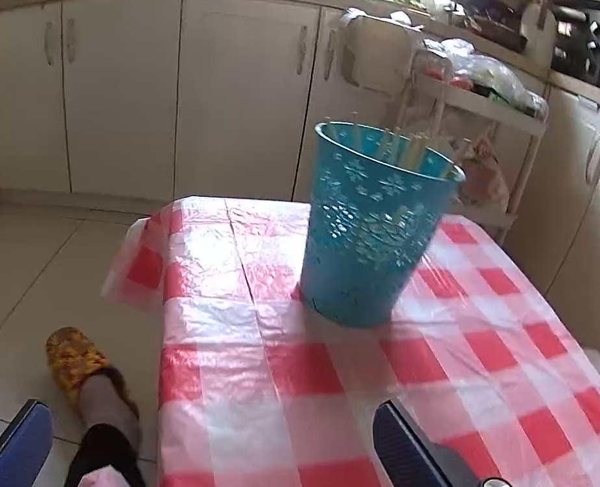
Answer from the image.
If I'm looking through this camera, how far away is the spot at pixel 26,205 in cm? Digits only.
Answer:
120.8
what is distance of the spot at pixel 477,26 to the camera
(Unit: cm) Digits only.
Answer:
101.5
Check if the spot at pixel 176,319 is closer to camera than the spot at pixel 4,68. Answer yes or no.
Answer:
yes
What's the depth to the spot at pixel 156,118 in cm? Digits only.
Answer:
110.4
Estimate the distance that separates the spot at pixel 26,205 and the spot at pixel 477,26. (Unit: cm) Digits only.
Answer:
165.4
